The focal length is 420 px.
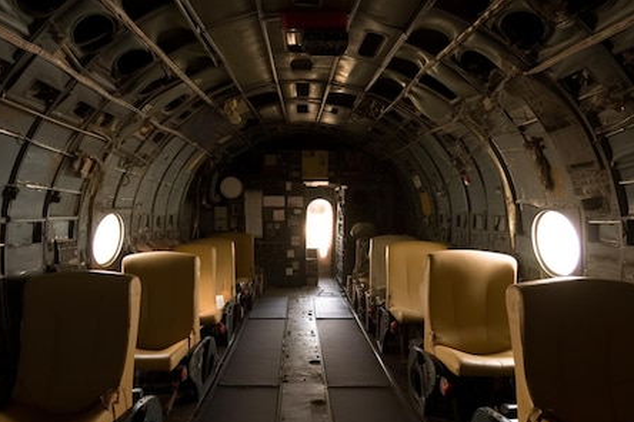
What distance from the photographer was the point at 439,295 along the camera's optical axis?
4.72m

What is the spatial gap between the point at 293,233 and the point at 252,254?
8.17 feet

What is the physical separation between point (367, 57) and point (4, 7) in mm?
3785

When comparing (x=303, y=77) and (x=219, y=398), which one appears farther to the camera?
(x=303, y=77)

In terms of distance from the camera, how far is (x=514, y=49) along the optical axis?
12.9ft

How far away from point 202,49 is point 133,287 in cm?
282

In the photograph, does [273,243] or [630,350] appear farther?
[273,243]

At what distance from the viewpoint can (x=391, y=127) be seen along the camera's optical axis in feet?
28.4

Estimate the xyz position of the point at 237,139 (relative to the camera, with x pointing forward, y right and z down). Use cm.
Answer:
(1046, -197, -176)

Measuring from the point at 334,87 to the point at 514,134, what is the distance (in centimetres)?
292

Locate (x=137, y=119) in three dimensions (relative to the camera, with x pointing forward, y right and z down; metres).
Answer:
(5.51, -2.35, -1.20)

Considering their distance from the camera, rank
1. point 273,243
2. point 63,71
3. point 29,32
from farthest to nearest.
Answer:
point 273,243
point 63,71
point 29,32

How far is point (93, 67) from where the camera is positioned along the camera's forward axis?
4.01 metres

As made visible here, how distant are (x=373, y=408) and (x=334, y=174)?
8602 millimetres

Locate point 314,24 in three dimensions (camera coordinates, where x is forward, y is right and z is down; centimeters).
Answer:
(421, -3, -178)

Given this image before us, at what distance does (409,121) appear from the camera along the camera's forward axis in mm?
7786

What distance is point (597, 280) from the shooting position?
3284 mm

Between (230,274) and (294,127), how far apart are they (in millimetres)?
4745

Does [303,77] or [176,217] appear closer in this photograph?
[303,77]

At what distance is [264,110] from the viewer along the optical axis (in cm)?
856

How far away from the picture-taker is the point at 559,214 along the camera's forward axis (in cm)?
518

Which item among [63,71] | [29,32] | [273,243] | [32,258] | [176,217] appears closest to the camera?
[29,32]

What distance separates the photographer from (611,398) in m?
3.03
